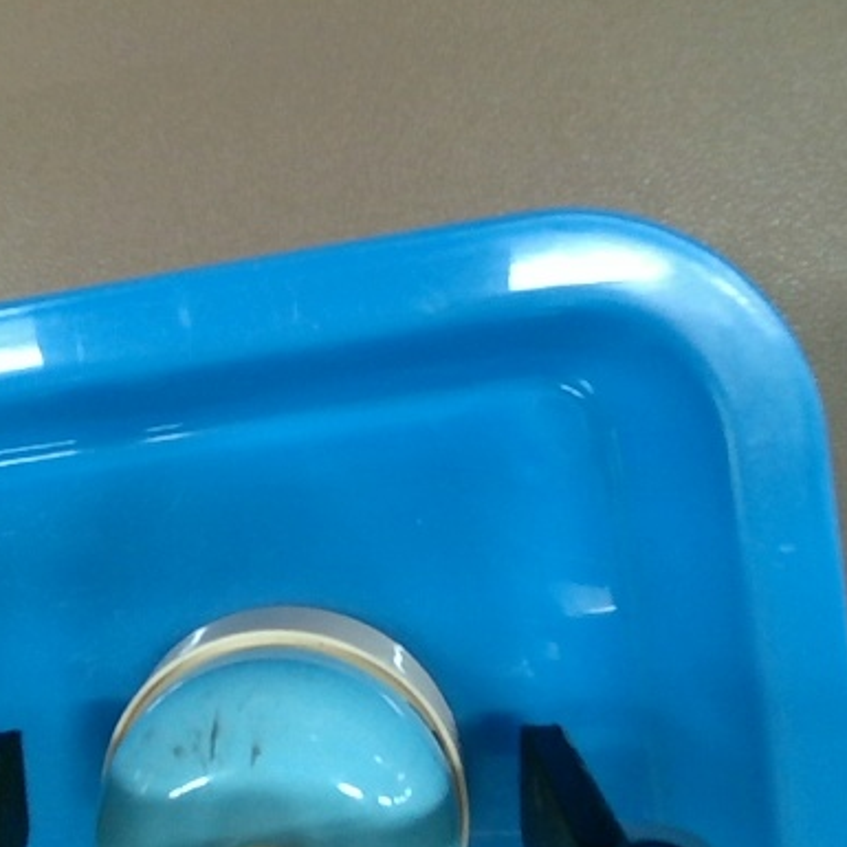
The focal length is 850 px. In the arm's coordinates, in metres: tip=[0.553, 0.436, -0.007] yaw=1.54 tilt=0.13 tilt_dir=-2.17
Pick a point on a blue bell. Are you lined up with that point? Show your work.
Blue bell: at (287, 797)
Spot straight below the gripper: (272, 744)
Error right in the image ≈ 0.010 m
Error up in the image ≈ 0.010 m (measured in the arm's xy plane; from this camera angle, the point appears below the landing spot)
Image right, in the arm's axes = (cos(yaw), sin(yaw)) = (cos(1.54), sin(1.54)) = (0.031, 1.000)
Image up, in the arm's axes = (-sin(yaw), cos(yaw)) = (-1.000, 0.031)
Move = error right * image right + error up * image up = 0.010 * (0.031, 1.000) + 0.010 * (-1.000, 0.031) = (-0.010, 0.010) m
New position = tip + move = (0.553, 0.436) + (-0.010, 0.010) = (0.543, 0.446) m
Length of the move = sqrt((-0.010)^2 + 0.010^2) = 0.014 m
Lined up (within 0.02 m)? 0.014 < 0.02, so yes
